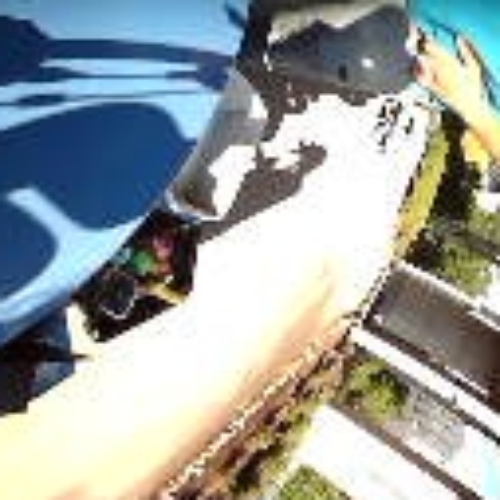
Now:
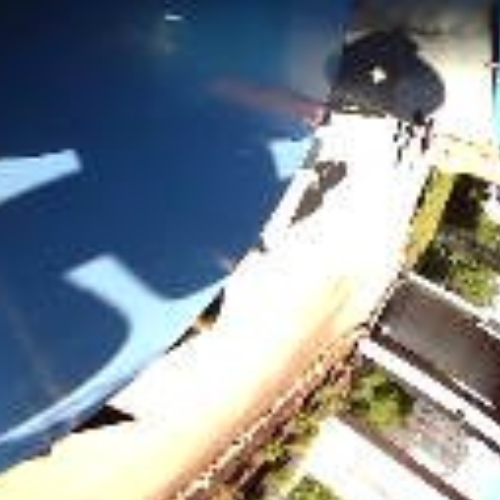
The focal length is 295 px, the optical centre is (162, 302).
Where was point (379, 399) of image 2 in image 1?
[374, 388]
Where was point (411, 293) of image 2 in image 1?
[403, 282]
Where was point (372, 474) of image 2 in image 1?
[368, 463]
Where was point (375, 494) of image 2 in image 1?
[372, 482]
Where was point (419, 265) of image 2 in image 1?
[410, 254]
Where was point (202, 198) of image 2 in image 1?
[110, 143]
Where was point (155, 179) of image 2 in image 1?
[66, 127]
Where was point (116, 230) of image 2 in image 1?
[38, 162]
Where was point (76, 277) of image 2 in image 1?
[10, 194]
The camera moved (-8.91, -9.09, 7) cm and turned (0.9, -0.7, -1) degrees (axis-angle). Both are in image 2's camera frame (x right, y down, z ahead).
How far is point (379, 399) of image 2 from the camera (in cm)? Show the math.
Match in image 1: (374, 388)
Lens distortion: too large to triangulate
Depth by eye ~ 627.6 cm
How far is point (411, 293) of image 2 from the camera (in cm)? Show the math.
Match in image 1: (403, 282)
Lens distortion: too large to triangulate
Depth by eye ~ 670.2 cm
